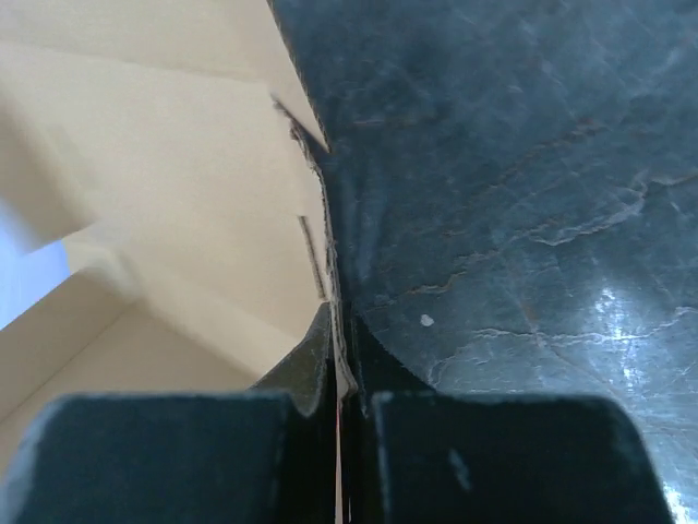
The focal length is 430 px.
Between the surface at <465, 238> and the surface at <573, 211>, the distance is 4.6 cm.
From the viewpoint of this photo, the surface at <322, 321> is 12.7 cm away.
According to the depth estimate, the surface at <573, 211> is 14.9 cm from the camera.
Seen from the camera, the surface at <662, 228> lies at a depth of 13.2 cm.
